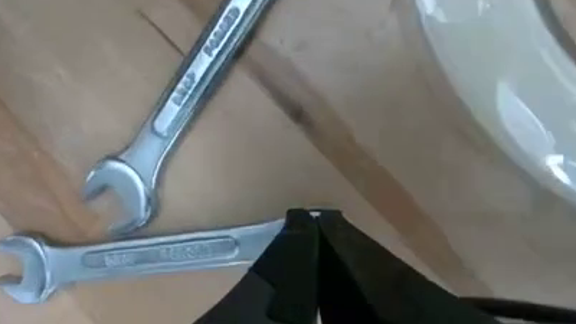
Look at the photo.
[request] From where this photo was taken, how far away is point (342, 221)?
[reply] 97 millimetres
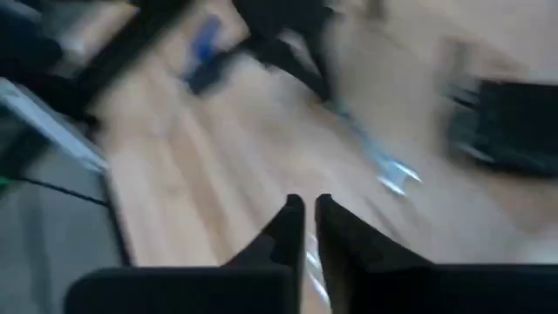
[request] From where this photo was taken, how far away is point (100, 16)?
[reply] 473 millimetres
